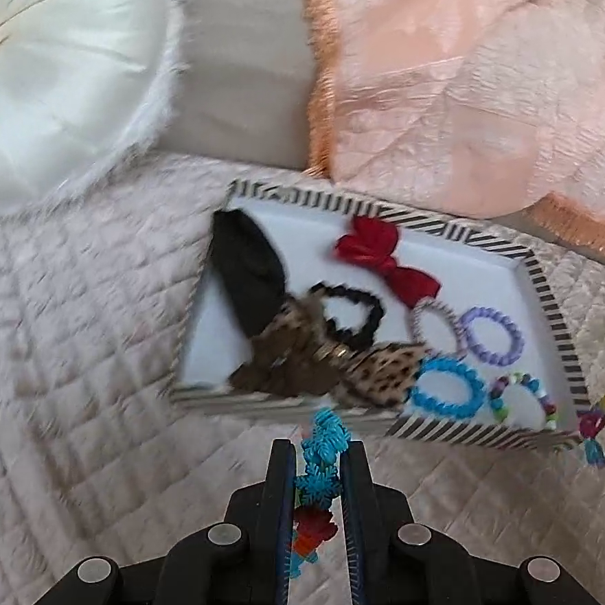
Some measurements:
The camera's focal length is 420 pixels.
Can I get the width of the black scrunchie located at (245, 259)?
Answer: Close to 4.7 cm.
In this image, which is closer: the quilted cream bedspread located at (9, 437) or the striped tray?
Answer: The quilted cream bedspread.
